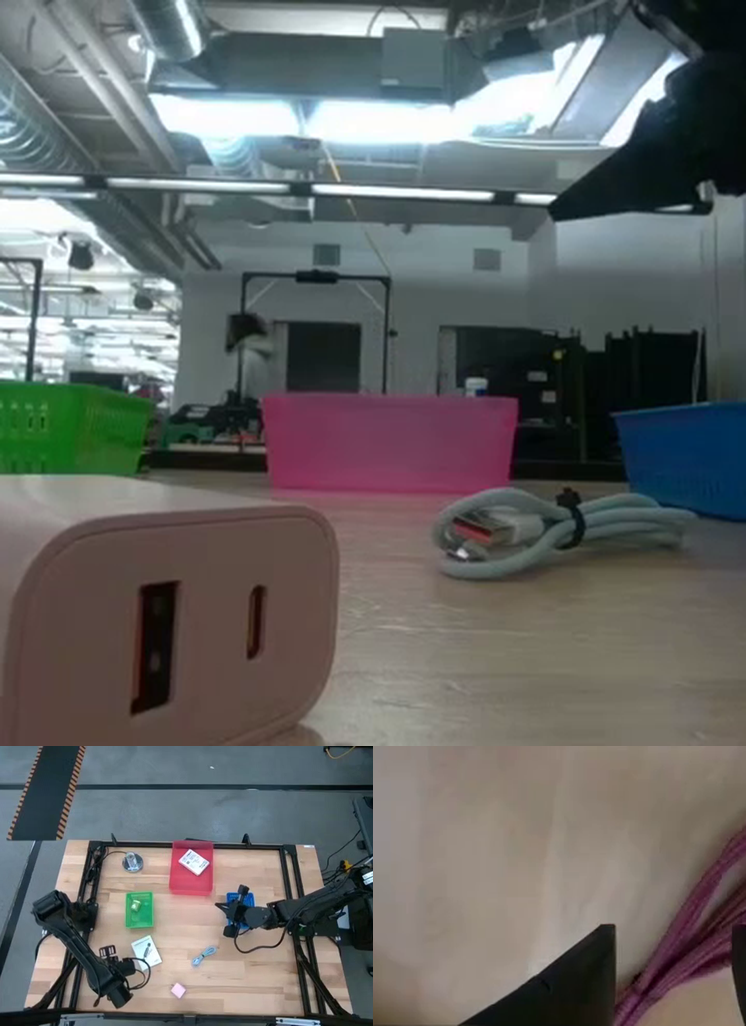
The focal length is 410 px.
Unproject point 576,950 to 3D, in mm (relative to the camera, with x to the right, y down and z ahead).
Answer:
(4, 13, 87)

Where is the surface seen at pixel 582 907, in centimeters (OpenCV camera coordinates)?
(0.8, 0.7, 14.0)

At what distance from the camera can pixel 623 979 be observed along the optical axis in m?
0.147

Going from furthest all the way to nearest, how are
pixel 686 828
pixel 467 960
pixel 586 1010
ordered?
pixel 467 960 → pixel 686 828 → pixel 586 1010

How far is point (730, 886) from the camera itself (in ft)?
0.386

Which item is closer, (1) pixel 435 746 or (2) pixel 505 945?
(1) pixel 435 746

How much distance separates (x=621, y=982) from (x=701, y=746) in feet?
0.278

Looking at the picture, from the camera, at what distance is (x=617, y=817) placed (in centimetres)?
12.2

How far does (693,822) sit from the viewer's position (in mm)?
115

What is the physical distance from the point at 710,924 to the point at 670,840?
0.029 metres

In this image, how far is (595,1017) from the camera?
8.2 centimetres

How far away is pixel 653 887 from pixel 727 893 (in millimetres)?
23

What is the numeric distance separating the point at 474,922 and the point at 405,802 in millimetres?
48

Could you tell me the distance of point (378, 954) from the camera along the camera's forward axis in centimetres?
18.5

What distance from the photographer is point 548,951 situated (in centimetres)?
15.3

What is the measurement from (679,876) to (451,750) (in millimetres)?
81

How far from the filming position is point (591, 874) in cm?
13.4

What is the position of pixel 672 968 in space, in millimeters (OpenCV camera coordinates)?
(37, 27, 132)

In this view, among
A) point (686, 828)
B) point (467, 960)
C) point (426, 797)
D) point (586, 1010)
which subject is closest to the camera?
point (586, 1010)

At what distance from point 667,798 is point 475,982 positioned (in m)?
0.107

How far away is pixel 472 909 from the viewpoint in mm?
157

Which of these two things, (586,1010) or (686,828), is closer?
(586,1010)

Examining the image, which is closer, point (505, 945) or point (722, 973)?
point (722, 973)
